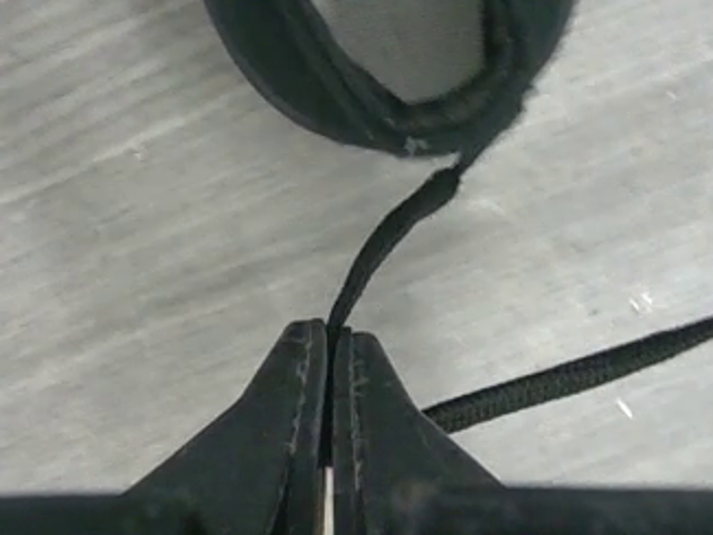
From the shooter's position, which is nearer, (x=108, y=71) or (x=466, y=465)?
(x=466, y=465)

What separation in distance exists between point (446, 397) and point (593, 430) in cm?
3.2

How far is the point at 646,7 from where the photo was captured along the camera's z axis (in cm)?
18.2

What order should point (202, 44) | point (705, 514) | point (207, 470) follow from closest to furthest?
point (705, 514) → point (207, 470) → point (202, 44)

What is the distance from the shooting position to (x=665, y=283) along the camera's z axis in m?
0.194

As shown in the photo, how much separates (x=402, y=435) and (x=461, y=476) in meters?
0.012

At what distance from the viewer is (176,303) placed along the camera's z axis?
19.4 cm

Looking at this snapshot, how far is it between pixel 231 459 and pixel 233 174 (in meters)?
0.103

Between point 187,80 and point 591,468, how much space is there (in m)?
0.116

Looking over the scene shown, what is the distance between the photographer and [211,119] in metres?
0.186

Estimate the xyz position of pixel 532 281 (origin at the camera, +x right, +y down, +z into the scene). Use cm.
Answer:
(3.6, 0.3, 19.3)

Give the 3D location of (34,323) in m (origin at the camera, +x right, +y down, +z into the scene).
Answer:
(-0.066, 0.011, 0.194)

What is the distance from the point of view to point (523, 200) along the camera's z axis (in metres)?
0.190

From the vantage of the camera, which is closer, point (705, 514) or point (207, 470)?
point (705, 514)

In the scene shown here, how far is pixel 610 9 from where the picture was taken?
18.2 centimetres

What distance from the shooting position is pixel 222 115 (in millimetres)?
185

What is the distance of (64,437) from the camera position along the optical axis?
0.656 feet

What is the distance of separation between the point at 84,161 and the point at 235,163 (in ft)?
0.099

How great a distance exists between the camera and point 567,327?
0.642 ft

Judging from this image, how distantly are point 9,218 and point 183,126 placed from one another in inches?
1.58

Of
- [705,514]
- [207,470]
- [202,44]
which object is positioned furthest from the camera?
[202,44]

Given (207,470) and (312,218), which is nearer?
(207,470)

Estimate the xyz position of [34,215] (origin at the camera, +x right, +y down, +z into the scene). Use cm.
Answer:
(-6.5, -1.0, 18.9)
